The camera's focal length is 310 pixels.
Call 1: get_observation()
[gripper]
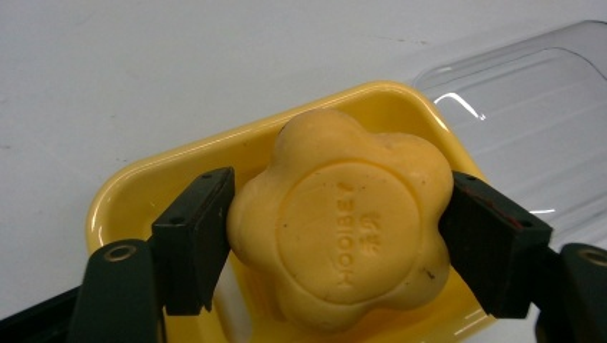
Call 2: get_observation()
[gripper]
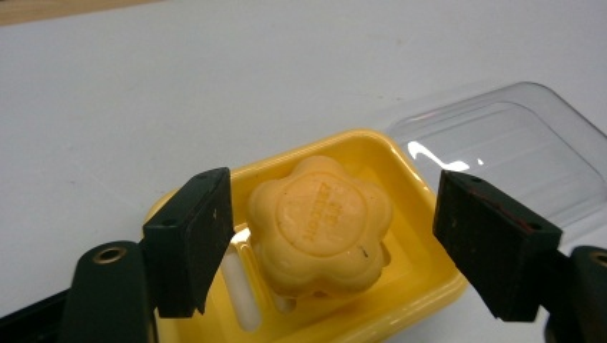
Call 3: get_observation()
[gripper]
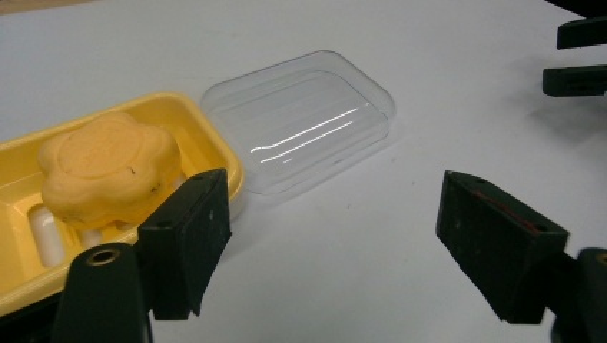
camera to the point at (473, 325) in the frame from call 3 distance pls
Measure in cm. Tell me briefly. 23.4 cm from the camera.
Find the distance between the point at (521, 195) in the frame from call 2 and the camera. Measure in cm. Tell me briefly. About 28.3 cm.
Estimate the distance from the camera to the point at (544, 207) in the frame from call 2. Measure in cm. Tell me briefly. It's about 27.4 cm away.
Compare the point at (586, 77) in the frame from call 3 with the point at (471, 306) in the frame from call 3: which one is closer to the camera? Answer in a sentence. The point at (471, 306) in the frame from call 3 is nearer the lens.
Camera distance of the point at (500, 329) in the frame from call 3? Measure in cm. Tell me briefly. That's 23.4 cm.
